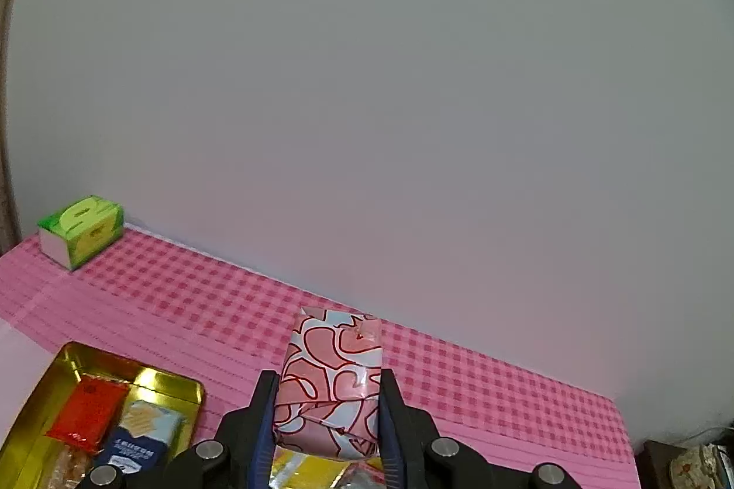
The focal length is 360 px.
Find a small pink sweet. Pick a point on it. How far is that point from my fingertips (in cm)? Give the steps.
Where the fingertips would meet: at (329, 387), depth ≈ 12.9 cm
Small pink sweet: at (329, 380), depth ≈ 10.7 cm
Forward = object depth - fingertip depth = 10.7 - 12.9 = -2.2 cm
Right of the fingertips ≈ 0.0 cm
Down from the fingertips ≈ -0.8 cm
Total distance = sqrt(forward^2 + right^2 + down^2) = sqrt((-2.2)^2 + 0.0^2 + (-0.8)^2) = 2.3 cm
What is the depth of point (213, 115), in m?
0.460
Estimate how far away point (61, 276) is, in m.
0.454
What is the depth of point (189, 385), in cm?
34.1
